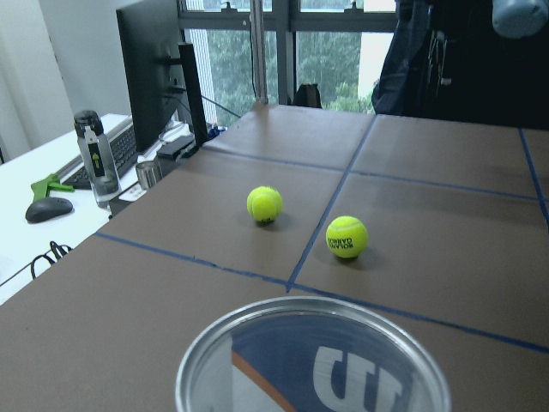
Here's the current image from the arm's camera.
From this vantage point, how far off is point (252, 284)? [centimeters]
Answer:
Point (252, 284) sits about 62.6 cm away.
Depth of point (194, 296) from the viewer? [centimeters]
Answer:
Close to 60.9 cm.
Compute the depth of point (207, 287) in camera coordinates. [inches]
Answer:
I'd say 24.6 in.
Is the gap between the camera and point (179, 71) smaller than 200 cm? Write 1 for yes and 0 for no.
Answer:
1
